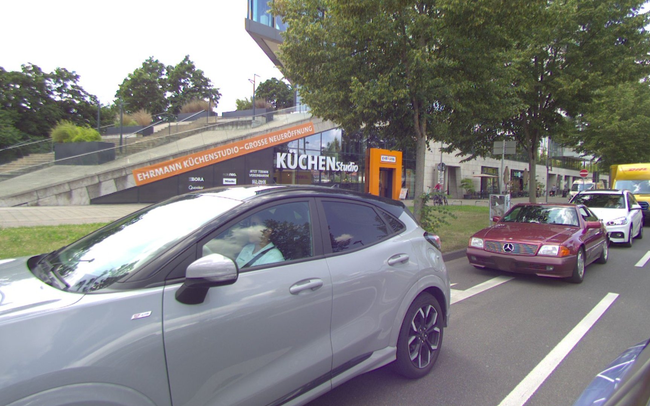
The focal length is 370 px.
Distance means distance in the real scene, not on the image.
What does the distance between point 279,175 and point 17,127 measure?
2608 cm

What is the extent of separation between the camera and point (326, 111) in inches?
383

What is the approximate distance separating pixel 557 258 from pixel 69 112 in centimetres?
5095

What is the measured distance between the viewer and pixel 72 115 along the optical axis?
42.6m

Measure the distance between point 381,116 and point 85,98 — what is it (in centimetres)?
4369

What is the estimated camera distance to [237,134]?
74.5 feet

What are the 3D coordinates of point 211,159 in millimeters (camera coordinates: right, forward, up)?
(-6334, 20626, 2352)

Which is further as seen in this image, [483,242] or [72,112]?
[72,112]

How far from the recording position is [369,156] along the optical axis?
2979 cm

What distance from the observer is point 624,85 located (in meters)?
29.4

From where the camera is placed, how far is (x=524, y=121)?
58.4ft

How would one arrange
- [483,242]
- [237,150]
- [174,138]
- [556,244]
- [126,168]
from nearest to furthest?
[556,244] → [483,242] → [126,168] → [237,150] → [174,138]

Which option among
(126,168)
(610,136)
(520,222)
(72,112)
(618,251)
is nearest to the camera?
(520,222)

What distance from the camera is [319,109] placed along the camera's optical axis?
972cm

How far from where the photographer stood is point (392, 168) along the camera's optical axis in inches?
1258

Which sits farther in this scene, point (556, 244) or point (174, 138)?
point (174, 138)

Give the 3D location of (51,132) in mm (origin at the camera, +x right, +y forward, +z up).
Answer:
(-15359, 20231, 3814)

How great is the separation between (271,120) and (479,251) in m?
21.5

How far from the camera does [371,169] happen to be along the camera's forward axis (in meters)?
29.6

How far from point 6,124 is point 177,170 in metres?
25.9

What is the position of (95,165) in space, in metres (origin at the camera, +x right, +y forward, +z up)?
(-12.09, 19.13, 1.90)

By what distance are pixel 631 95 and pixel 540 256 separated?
2997 cm

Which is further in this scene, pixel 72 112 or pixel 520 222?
pixel 72 112
